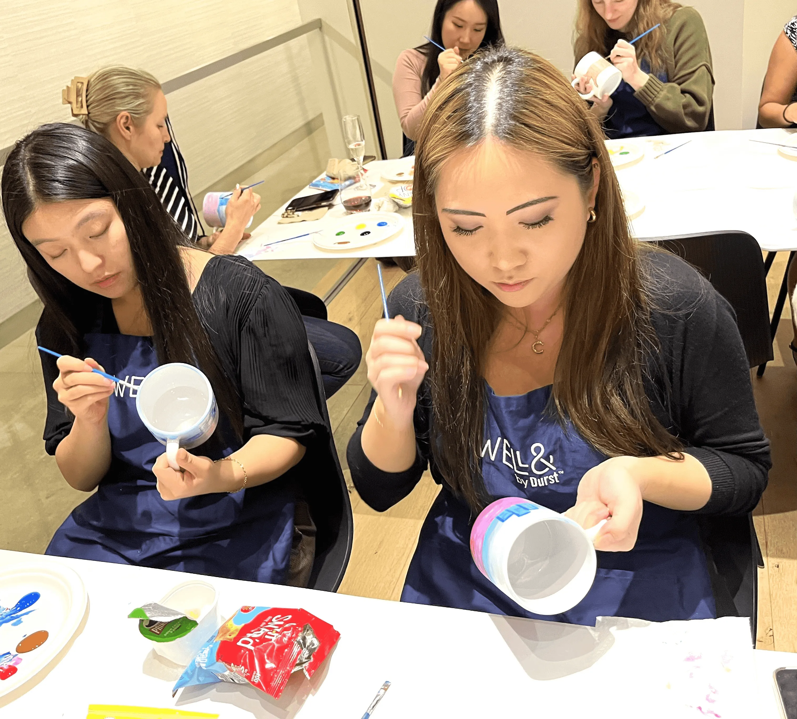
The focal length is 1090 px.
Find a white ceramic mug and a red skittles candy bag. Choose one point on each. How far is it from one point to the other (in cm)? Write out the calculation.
White ceramic mug: at (534, 554), depth ~ 94.6 cm
Red skittles candy bag: at (277, 647), depth ~ 92.4 cm
Difference across the image ~ 23.4 cm
Depth difference = 94.6 - 92.4 = 2.2 cm
Total distance = sqrt(difference across the image**2 + depth difference**2) = sqrt(23.4**2 + 2.2**2) = 23.5 cm
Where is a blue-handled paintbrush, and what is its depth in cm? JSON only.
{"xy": [93, 370], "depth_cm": 123.1}
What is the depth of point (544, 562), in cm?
94.6
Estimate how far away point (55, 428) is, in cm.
138.5
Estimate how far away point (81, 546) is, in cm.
132.7
